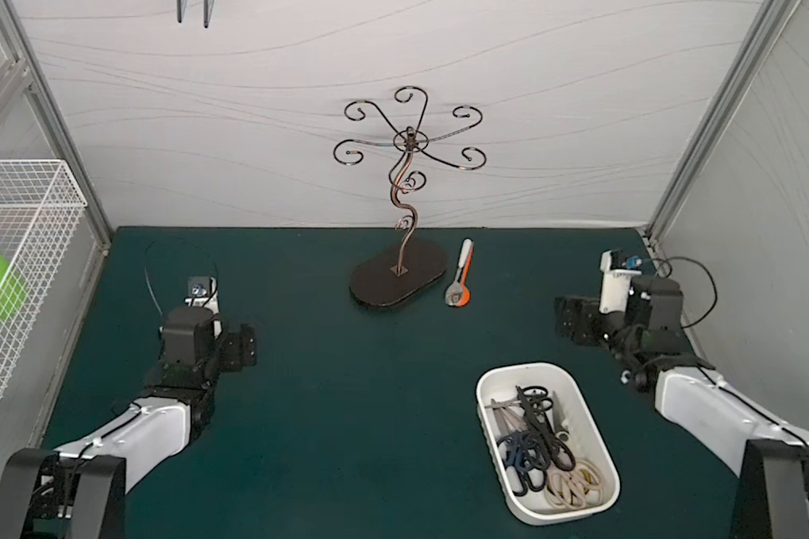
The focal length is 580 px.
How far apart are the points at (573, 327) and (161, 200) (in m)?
0.845
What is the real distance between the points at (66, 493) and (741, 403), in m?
0.629
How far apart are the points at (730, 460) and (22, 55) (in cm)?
110.0
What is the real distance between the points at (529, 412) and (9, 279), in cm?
76.3
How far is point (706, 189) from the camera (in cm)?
111.9
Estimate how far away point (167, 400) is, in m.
0.664
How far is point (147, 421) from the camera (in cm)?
59.6
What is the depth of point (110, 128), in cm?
106.5
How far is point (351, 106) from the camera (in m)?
0.965
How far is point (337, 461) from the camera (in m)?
0.924
